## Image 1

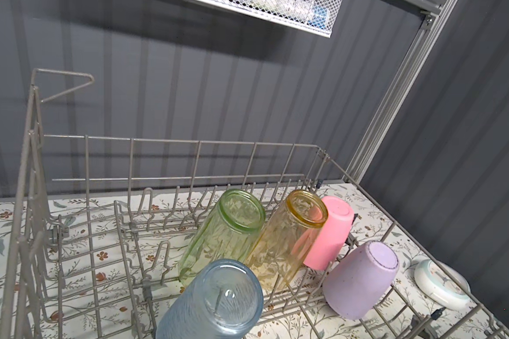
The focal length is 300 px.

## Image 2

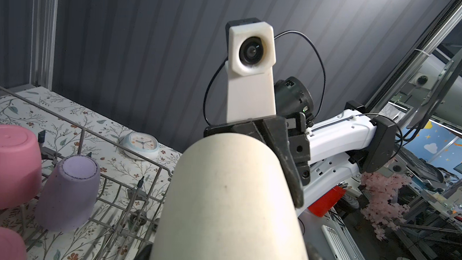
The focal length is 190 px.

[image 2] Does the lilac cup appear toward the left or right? Left
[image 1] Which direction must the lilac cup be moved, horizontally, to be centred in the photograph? Left
